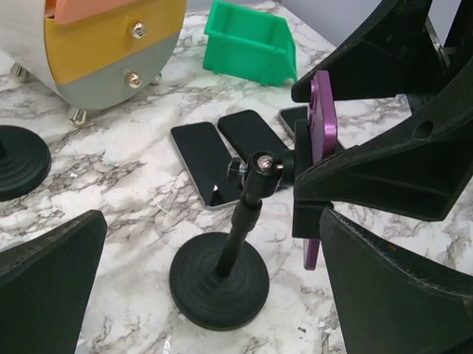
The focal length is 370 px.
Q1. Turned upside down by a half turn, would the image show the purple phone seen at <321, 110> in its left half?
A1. yes

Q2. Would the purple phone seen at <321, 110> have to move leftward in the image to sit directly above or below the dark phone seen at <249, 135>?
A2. yes

